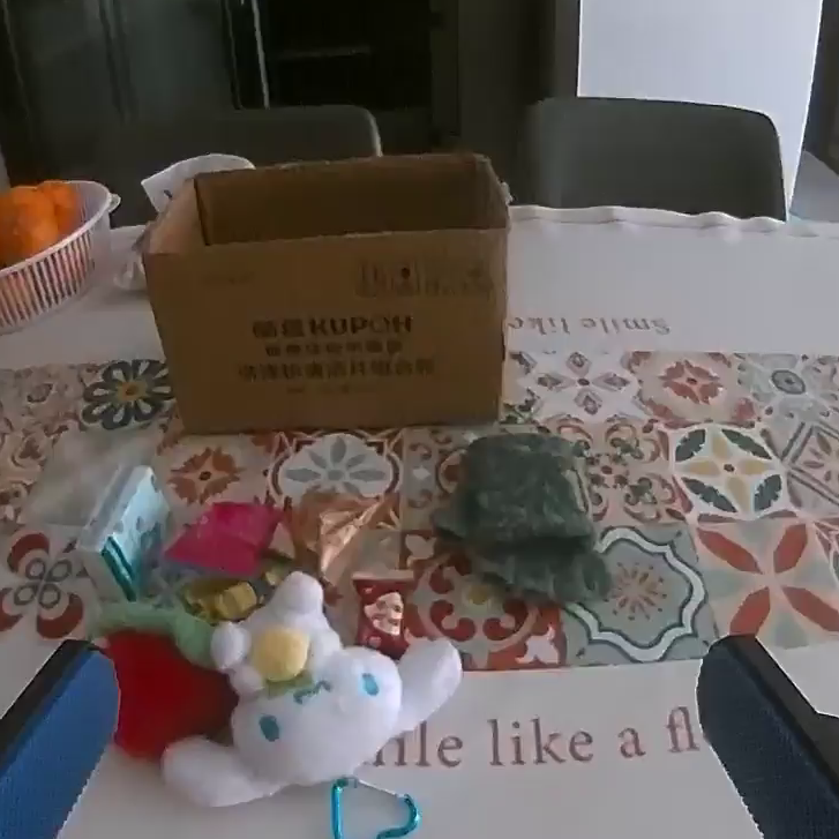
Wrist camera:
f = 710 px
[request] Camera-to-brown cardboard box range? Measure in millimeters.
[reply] 437
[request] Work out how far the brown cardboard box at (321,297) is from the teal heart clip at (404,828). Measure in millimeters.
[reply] 309
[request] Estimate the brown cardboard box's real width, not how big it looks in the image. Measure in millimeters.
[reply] 227
